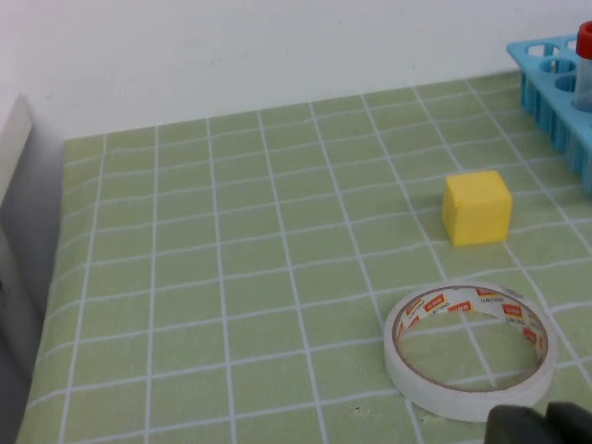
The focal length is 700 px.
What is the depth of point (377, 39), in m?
0.68
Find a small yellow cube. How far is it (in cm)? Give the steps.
Position in the image: (476, 205)
Edge pixels: (473, 173), (480, 243)
Size in pixels = sqrt((480 - 473)^2 + (243 - 173)^2) = 70 px
True size: about 5.1 cm
Distance = focal length * true size / size in pixels = 700 * 5.1 / 70 = 51.0 cm
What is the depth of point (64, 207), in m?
0.62
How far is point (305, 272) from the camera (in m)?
0.51
